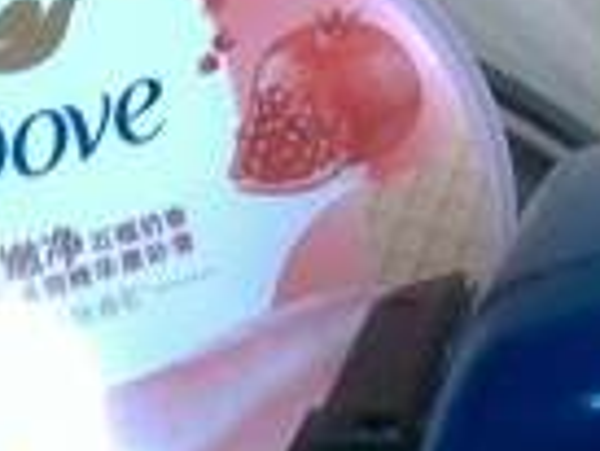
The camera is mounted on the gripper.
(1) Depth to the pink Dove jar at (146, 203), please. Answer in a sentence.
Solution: Measured from the camera, the pink Dove jar at (146, 203) is 0.137 metres away.
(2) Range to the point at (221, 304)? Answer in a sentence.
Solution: The camera sees the point at (221, 304) at a depth of 0.133 metres.
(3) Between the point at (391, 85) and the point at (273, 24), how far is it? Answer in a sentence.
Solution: The distance from the point at (273, 24) to the point at (391, 85) is 0.018 metres.
